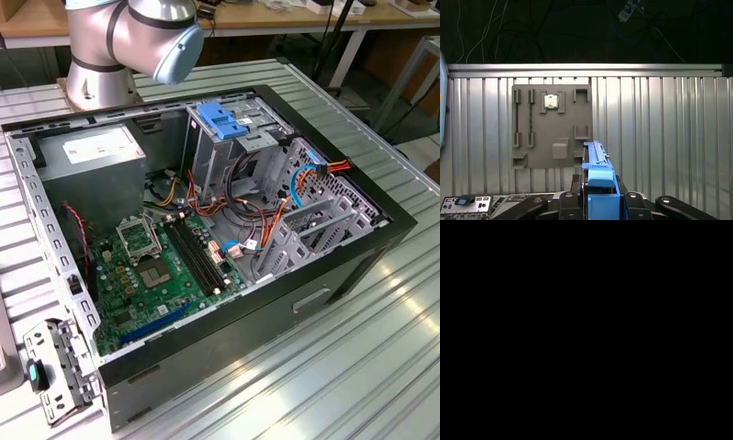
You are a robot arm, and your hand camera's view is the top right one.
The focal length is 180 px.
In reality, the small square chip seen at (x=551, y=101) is 3.3 cm wide.
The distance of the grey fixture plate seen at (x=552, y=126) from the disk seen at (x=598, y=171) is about 35.9 cm.
